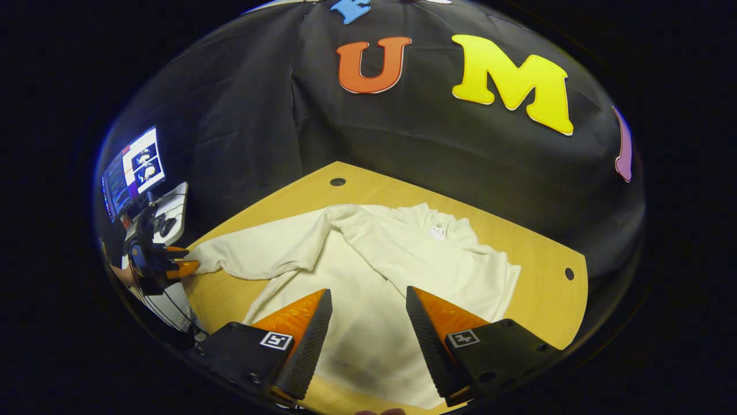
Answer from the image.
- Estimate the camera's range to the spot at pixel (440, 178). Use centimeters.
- ~57.5 cm
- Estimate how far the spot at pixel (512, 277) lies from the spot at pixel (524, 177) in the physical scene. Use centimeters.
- ~32.0 cm
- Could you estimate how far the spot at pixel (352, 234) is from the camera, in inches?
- ~16.3 in
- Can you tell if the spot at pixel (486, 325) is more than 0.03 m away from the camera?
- yep
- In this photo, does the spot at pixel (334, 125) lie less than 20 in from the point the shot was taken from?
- nope
